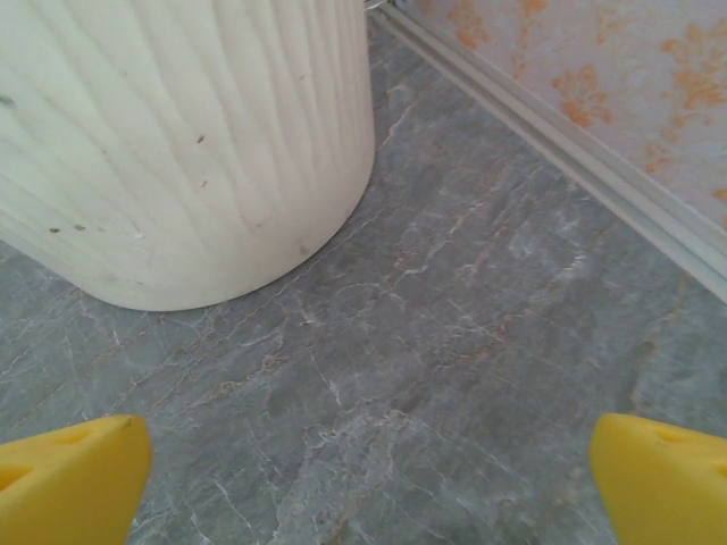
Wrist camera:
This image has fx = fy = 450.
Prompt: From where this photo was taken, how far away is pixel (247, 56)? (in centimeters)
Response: about 14.6cm

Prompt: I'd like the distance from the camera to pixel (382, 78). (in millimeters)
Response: about 328mm

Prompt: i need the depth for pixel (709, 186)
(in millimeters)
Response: about 268mm

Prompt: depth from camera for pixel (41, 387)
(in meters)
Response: about 0.226m

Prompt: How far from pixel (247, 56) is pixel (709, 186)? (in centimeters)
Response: about 27.7cm

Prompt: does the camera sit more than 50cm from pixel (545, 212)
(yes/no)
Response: no

